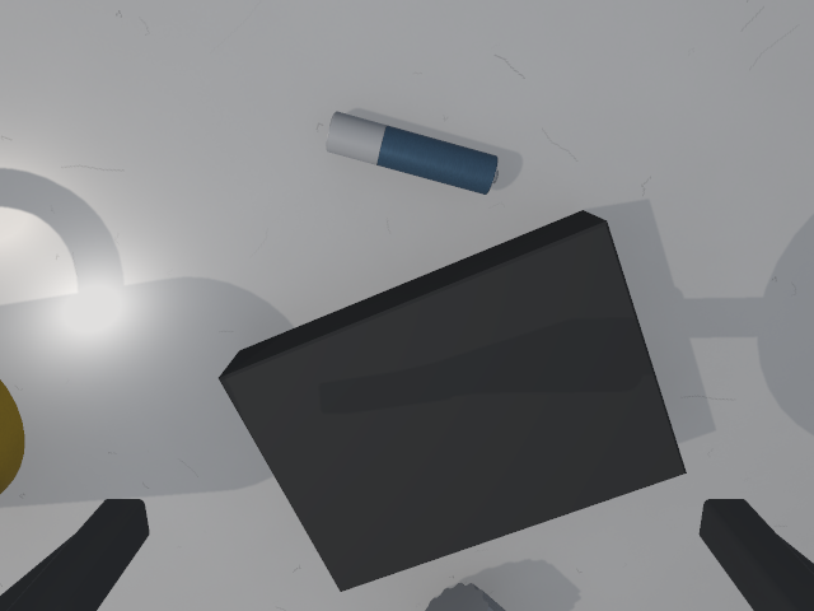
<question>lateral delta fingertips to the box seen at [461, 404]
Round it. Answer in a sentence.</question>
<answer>In the left-right direction, the box seen at [461, 404] is displaced from the claw by 1 cm to the right.</answer>
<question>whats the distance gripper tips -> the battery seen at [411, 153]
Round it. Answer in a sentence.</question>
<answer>The battery seen at [411, 153] is located 9 cm from the end effector's fingertips.</answer>
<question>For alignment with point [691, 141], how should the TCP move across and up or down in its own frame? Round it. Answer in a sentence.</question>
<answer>Centering the claw on point [691, 141] means moving it 7 cm to the right and 7 cm up.</answer>
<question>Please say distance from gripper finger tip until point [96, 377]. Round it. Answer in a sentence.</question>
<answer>Point [96, 377] lies roughly 12 cm from the fingertips.</answer>
